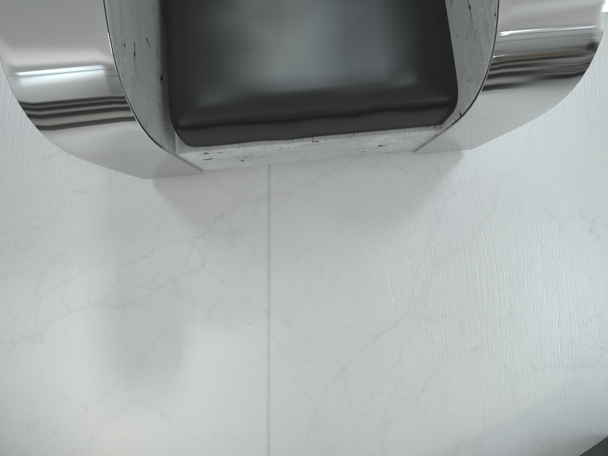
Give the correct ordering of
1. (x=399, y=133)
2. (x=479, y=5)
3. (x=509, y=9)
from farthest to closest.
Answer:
(x=399, y=133), (x=479, y=5), (x=509, y=9)

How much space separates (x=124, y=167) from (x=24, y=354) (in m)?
0.62

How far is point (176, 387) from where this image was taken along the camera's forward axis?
132 cm

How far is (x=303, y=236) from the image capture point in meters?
1.33

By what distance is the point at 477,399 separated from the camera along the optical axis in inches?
51.9

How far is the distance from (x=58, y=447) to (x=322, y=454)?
25.9 inches

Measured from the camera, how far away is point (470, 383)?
1319mm

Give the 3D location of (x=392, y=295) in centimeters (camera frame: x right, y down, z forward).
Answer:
(22, 21, 133)

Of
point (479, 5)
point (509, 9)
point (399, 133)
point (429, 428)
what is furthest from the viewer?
point (429, 428)

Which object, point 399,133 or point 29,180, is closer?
point 399,133

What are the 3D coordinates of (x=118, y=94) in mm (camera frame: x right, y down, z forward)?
(-260, -166, 738)

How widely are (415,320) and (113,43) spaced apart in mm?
958

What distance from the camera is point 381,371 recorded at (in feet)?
4.33

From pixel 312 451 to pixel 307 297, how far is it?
1.26 feet

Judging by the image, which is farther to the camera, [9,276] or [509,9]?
[9,276]

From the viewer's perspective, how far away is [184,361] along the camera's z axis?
1.32m

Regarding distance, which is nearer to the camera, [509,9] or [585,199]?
[509,9]

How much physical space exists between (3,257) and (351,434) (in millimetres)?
982

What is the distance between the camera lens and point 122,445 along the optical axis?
1315 mm

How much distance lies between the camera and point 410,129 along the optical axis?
1024 millimetres

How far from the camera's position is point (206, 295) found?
1.33 meters

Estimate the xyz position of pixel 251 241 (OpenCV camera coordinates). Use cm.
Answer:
(-13, 8, 133)

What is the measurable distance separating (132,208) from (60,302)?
0.30 metres
